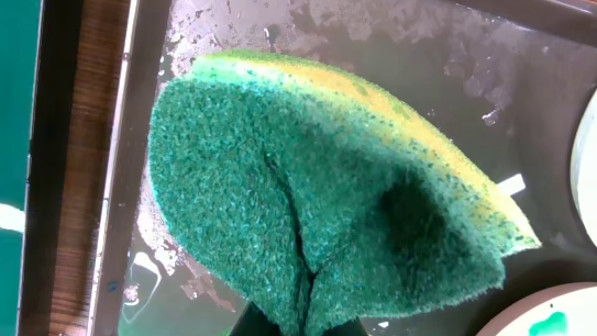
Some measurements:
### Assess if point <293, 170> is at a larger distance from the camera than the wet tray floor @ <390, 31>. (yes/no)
No

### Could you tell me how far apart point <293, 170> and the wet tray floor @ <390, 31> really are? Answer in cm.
14.6 centimeters

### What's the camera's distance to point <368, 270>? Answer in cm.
6.7 centimeters

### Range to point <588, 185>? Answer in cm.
20.2 centimeters

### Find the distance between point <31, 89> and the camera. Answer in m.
0.189 meters

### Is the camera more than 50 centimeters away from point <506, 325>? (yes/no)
No

